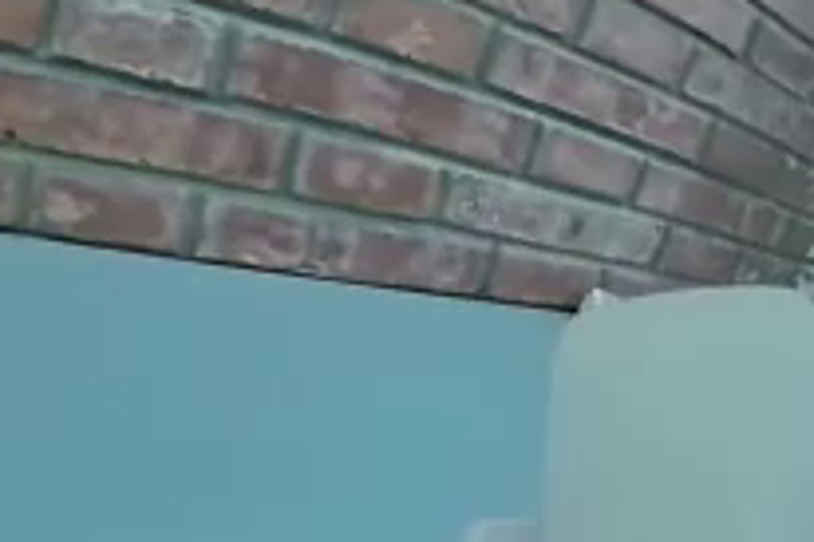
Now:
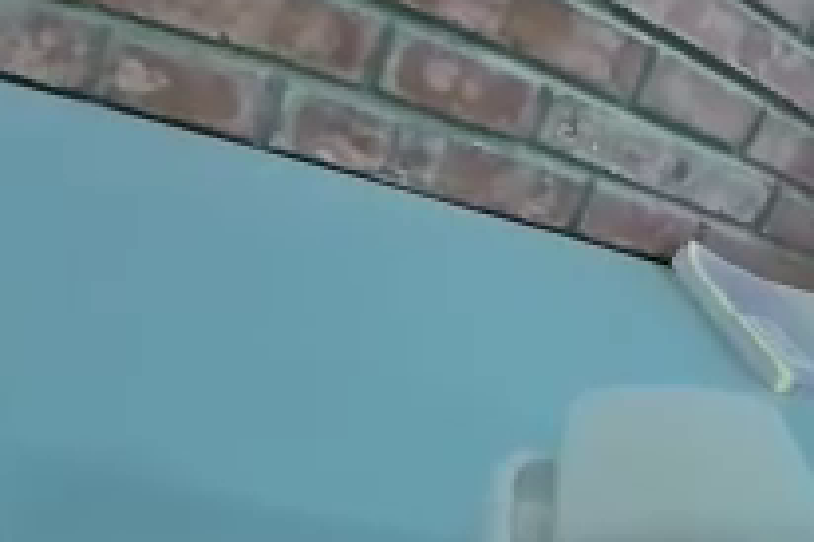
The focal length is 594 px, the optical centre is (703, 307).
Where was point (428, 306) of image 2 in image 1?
[368, 392]
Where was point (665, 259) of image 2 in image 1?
[573, 308]
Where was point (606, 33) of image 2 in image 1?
[494, 115]
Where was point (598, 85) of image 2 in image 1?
[492, 162]
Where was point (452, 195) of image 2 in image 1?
[369, 278]
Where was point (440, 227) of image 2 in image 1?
[364, 312]
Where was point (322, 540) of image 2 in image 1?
out of view
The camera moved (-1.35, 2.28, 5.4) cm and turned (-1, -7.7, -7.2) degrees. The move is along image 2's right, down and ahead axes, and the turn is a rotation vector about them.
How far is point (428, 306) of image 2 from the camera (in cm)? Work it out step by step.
In image 1: (368, 392)
Lens distortion: too large to triangulate
Estimated depth: about 30.6 cm
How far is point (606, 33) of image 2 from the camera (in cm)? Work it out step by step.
In image 1: (494, 115)
Lens distortion: too large to triangulate
Estimated depth: about 41.0 cm
